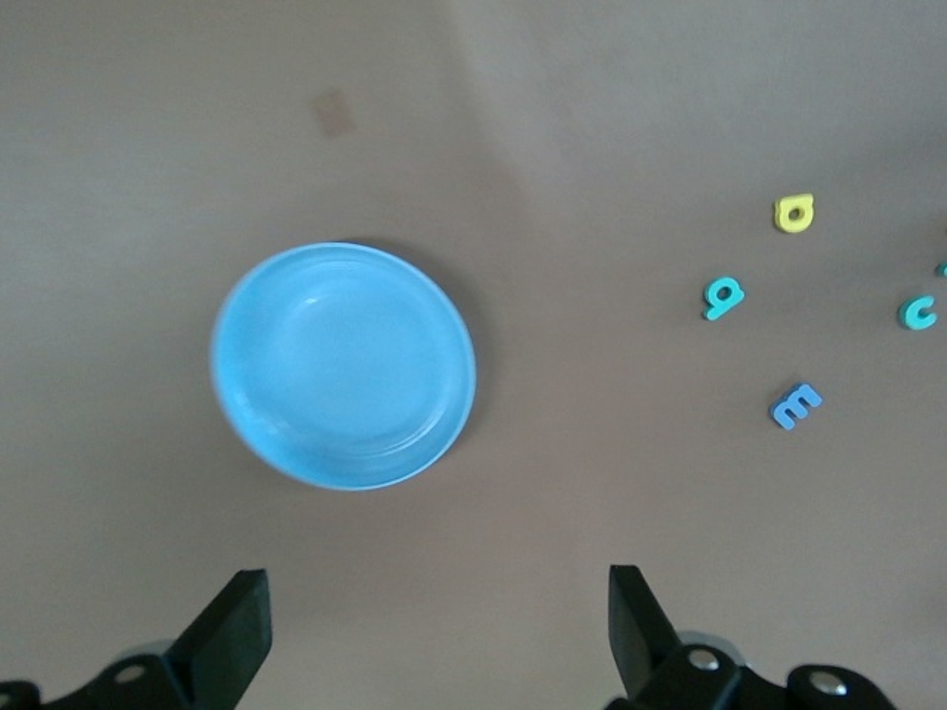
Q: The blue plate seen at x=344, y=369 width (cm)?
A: 19.9
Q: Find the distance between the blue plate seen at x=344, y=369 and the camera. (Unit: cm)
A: 45.4
